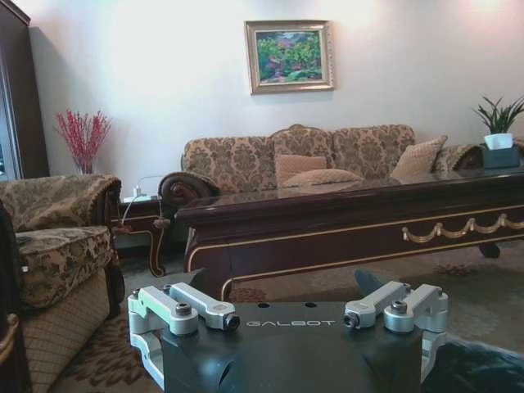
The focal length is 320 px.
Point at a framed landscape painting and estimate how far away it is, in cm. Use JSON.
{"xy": [288, 51], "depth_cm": 299.8}
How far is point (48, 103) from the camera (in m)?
2.719
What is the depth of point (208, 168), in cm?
261.7
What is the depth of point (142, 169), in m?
2.852
